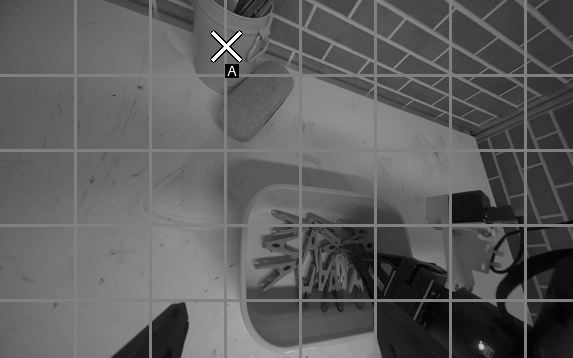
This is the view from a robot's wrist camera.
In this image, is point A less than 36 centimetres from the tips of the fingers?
Yep
